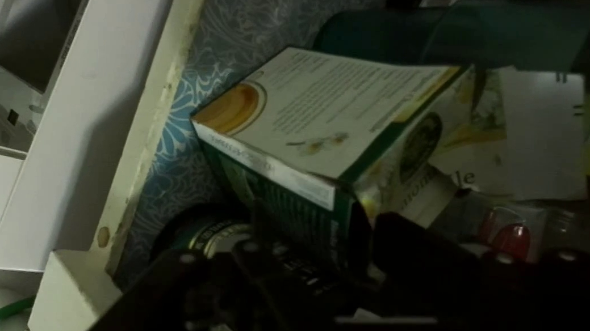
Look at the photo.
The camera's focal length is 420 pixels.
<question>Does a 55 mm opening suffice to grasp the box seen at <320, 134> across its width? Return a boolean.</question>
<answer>False</answer>
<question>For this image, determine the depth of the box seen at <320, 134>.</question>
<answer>Its depth is about 171 mm.</answer>
